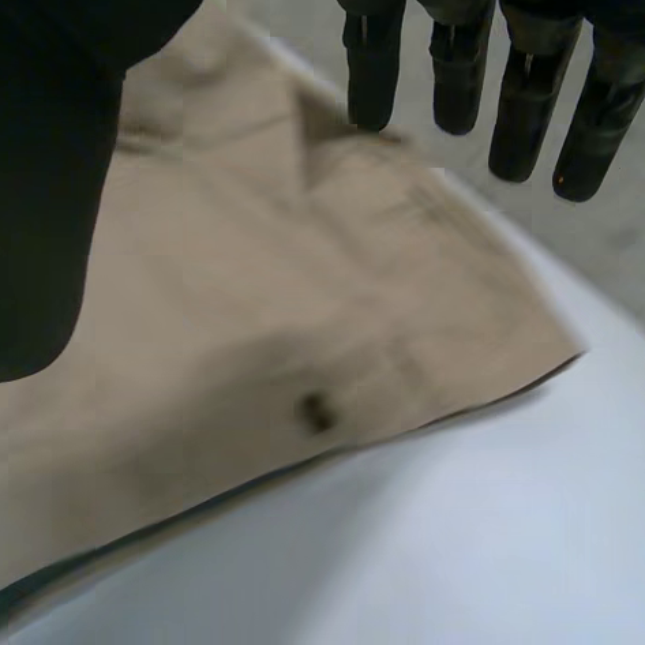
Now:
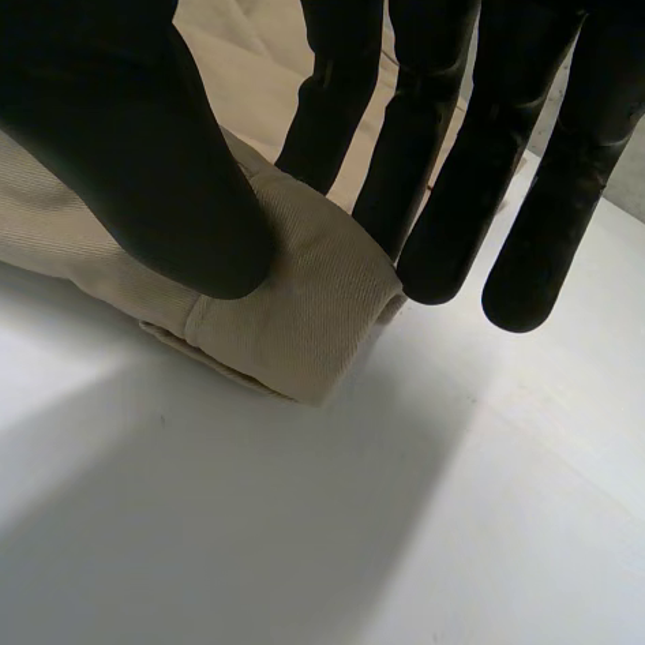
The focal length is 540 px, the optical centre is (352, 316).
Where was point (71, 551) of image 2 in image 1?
out of view
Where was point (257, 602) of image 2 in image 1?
out of view
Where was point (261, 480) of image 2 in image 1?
out of view
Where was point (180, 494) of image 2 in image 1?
out of view
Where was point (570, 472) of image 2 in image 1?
out of view
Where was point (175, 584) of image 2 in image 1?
out of view
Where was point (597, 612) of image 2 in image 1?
out of view
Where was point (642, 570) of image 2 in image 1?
out of view
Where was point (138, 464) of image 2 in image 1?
out of view
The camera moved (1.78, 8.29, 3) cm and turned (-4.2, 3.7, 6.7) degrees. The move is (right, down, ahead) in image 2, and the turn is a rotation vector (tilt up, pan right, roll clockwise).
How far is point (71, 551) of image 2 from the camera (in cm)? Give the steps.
Match in image 1: out of view, so can't triangulate
Depth by eye ≈ 10.7 cm
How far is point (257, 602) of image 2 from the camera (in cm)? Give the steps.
Match in image 1: out of view, so can't triangulate
Depth by eye ≈ 11.4 cm
